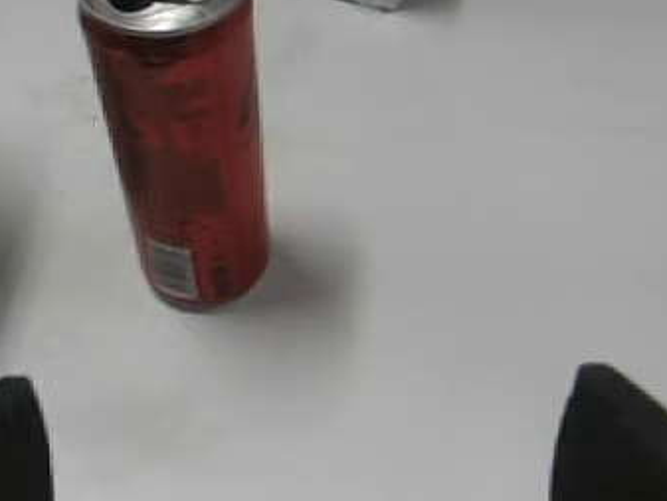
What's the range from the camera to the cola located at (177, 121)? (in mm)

309mm.

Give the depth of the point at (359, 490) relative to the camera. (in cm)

34.1cm.

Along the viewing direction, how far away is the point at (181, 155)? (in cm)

32.1cm.

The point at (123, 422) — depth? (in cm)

35.8cm.

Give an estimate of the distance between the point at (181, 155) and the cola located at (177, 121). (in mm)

15mm.

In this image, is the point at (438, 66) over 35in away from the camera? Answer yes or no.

No.

